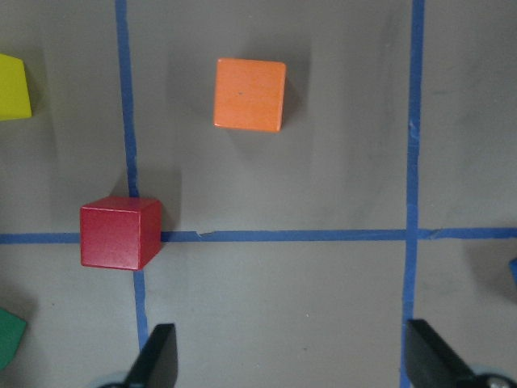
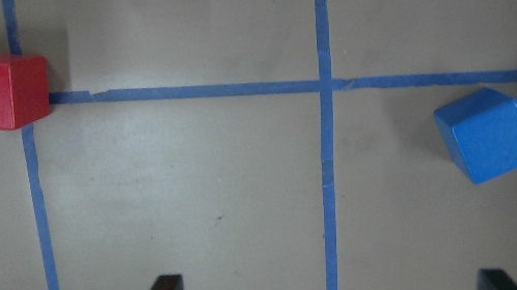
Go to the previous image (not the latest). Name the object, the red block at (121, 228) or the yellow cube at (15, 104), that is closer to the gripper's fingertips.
red block
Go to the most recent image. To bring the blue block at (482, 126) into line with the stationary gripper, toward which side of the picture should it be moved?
left
